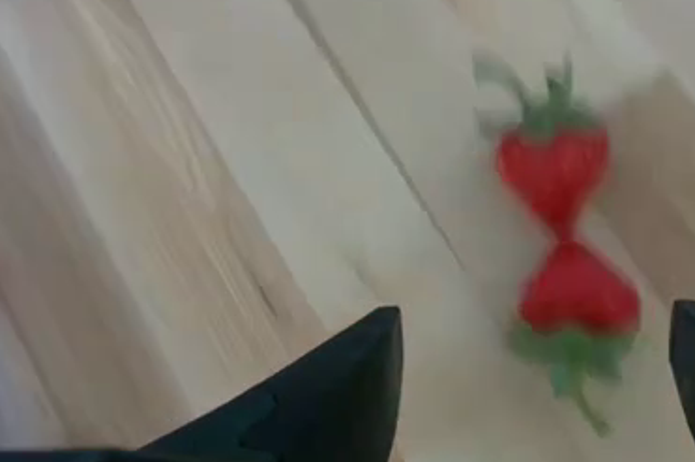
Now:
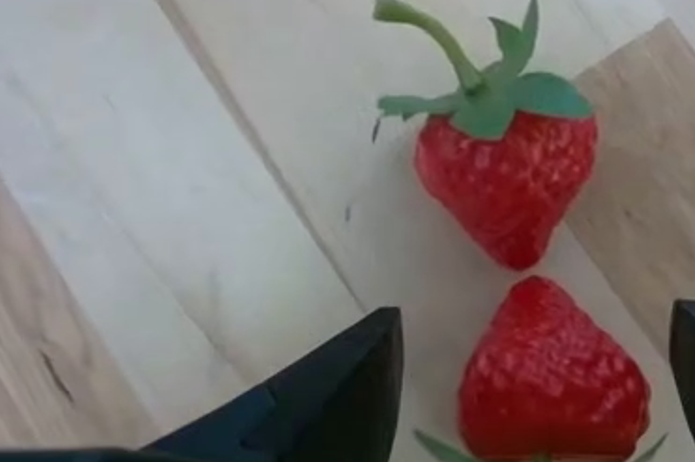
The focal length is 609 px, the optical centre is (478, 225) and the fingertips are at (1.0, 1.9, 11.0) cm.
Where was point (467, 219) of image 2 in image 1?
[527, 198]
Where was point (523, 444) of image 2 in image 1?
[559, 327]
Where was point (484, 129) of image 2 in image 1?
[538, 144]
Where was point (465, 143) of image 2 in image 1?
[526, 152]
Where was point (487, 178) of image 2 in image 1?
[539, 175]
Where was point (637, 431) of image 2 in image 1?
[631, 322]
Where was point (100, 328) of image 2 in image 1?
[292, 269]
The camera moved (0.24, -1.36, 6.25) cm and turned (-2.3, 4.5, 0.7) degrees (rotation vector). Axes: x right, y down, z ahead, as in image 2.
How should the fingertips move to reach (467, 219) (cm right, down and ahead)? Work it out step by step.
Same point in image 1: (527, 198)
Lens distortion: small
Corrected for the turn = (527, 198) rotated by (2.3, -4.5, -0.7) degrees = (479, 173)
Disparity in y = 173 - 219 = -46 px
Pixels from centre = 173 - 225 = -52 px
Depth = (focal length * move down - pixels from centre * move ahead) / disparity = (609 * (-1.36) - (-52) * 6.25) / (-46) = (-828.24 - (-325)) / (-46) = -503.24 / (-46) = 10.9 cm
Right of the camera = (x - centre x) * depth / focal length = (467 - 478) * 10.9 / 609 = -0.2 cm
Down from the camera = (y - centre y) * depth / focal length = (219 - 225) * 10.9 / 609 = -0.1 cm
Offset = (right, down, depth) - fingertips = (-0.2, -0.1, 10.9) - (1.0, 1.9, 11.0) = (-1.2, -2.0, -0.1) cm
Between the fingers? no
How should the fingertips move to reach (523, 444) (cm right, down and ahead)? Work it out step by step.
Same point in image 1: (559, 327)
Lens distortion: small
Corrected for the turn = (559, 327) rotated by (2.3, -4.5, -0.7) degrees = (511, 301)
Disparity in y = 301 - 444 = -143 px
Pixels from centre = 301 - 225 = 76 px
Depth = (focal length * move down - pixels from centre * move ahead) / disparity = (609 * (-1.36) - 76 * 6.25) / (-143) = (-828.24 - 475) / (-143) = -1303.24 / (-143) = 9.1 cm
Right of the camera = (x - centre x) * depth / focal length = (523 - 478) * 9.1 / 609 = 0.7 cm
Down from the camera = (y - centre y) * depth / focal length = (444 - 225) * 9.1 / 609 = 3.3 cm
Offset = (right, down, depth) - fingertips = (0.7, 3.3, 9.1) - (1.0, 1.9, 11.0) = (-0.3, 1.4, -1.9) cm
Between the fingers? yes
